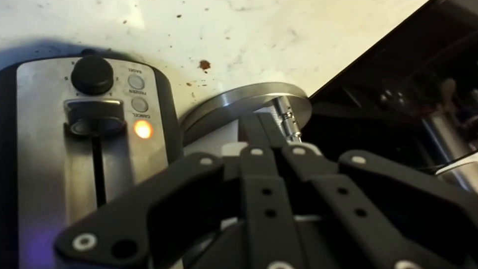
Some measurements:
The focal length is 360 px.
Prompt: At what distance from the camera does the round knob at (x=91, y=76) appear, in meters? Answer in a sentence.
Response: Relative to the camera, the round knob at (x=91, y=76) sits at a depth of 0.249 m.

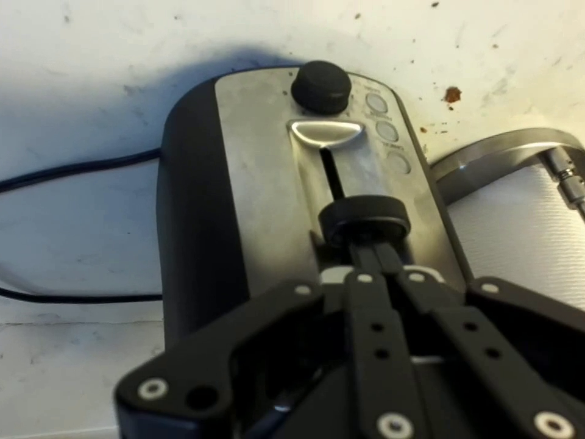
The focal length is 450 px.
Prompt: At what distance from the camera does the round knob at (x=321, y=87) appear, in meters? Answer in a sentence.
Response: Relative to the camera, the round knob at (x=321, y=87) sits at a depth of 0.209 m.

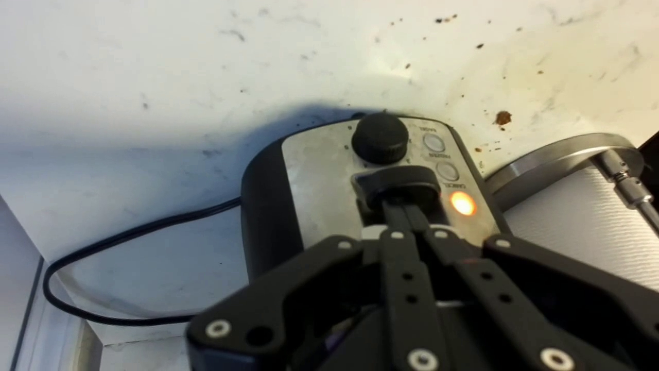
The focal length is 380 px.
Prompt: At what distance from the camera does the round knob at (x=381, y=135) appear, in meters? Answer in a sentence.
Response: Relative to the camera, the round knob at (x=381, y=135) sits at a depth of 0.188 m.

